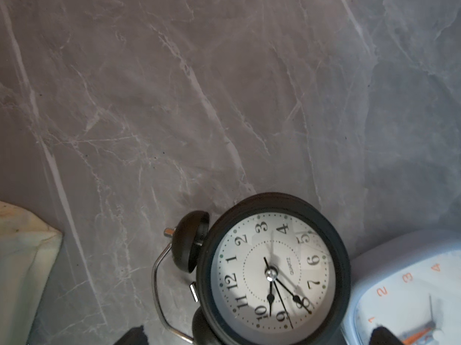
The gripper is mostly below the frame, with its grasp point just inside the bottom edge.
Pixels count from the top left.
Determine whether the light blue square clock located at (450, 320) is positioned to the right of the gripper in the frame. yes
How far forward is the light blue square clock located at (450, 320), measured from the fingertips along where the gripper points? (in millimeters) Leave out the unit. 36
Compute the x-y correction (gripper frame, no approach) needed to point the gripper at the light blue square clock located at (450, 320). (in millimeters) 107 right, 32 down
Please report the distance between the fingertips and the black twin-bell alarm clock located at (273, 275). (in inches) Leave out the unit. 1.8
